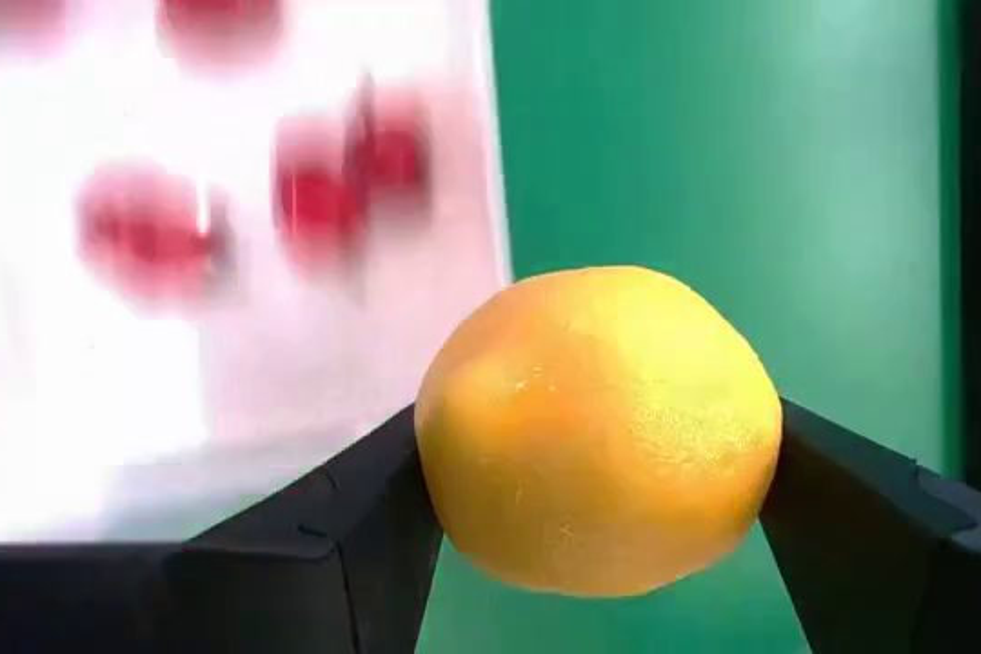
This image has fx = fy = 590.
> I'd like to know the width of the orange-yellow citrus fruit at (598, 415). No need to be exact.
approximately 5 cm
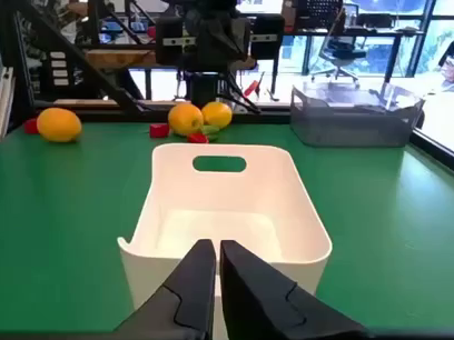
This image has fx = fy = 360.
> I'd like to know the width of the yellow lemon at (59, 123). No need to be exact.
approximately 7 cm
